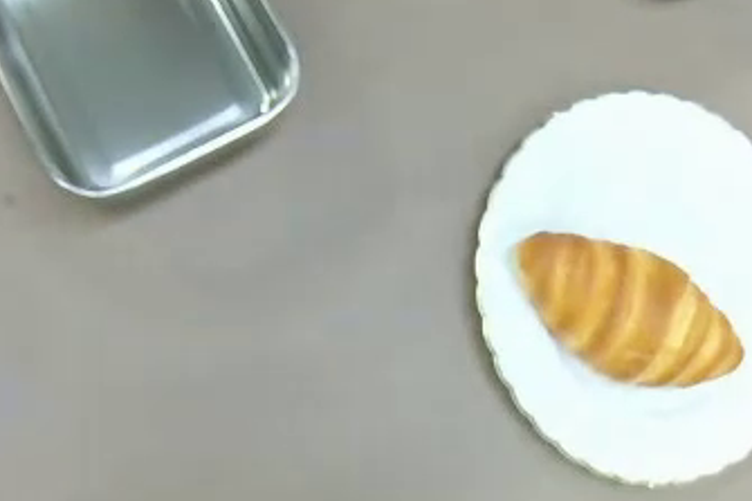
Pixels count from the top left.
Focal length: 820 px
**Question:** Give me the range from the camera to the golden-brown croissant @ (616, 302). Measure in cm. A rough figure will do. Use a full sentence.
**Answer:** In this image, the depth of the golden-brown croissant @ (616, 302) is roughly 40 cm.

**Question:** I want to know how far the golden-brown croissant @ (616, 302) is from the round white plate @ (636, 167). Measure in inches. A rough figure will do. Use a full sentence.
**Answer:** The round white plate @ (636, 167) lies at a distance from the golden-brown croissant @ (616, 302) of about 4 in.

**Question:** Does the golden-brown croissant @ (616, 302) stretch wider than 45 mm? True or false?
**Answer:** True.

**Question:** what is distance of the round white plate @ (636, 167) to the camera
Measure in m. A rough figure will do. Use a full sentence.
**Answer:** The camera is separated from the round white plate @ (636, 167) by 0.44 m.

